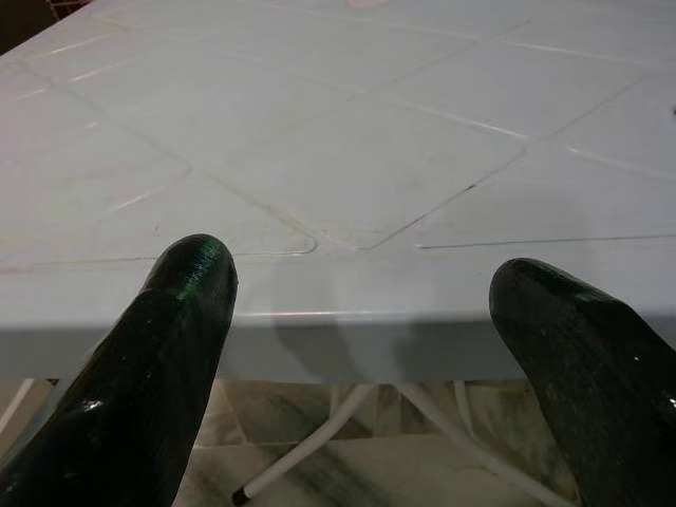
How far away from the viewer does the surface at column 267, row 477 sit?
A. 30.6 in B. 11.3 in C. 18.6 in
A. 30.6 in
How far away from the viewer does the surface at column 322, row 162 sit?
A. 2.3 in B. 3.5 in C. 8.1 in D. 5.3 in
C. 8.1 in
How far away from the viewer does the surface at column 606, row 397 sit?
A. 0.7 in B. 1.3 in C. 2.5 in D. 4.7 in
C. 2.5 in
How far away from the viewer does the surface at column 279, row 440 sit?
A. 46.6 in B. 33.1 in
B. 33.1 in
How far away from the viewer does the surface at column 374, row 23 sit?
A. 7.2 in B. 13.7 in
B. 13.7 in
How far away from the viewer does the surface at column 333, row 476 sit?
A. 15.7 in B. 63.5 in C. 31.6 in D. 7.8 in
C. 31.6 in
